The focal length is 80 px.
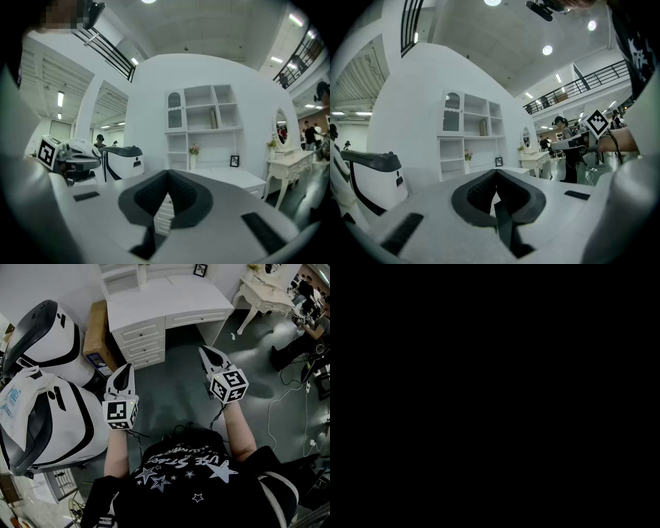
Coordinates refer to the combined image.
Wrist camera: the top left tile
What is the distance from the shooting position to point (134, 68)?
2.126 m

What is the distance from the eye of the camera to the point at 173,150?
1.187 metres

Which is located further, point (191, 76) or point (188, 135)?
point (191, 76)

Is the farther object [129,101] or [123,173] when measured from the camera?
[129,101]

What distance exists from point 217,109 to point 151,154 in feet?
4.060

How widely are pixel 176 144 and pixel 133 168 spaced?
70.3cm

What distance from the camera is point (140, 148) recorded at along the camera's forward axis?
4.763ft

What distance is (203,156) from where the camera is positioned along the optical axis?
1.033 m

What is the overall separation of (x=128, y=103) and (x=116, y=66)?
1201 millimetres

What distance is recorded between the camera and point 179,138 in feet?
3.874

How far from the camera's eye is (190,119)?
1.183 metres

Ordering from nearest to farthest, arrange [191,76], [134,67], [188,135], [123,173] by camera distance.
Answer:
1. [123,173]
2. [188,135]
3. [191,76]
4. [134,67]

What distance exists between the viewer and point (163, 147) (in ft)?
4.184

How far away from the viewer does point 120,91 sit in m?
1.595

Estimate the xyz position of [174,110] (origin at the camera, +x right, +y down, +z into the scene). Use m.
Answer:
(0.097, -0.288, 1.026)

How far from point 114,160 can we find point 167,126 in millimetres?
802

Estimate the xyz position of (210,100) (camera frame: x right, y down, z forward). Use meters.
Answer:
(0.675, -0.479, 1.080)
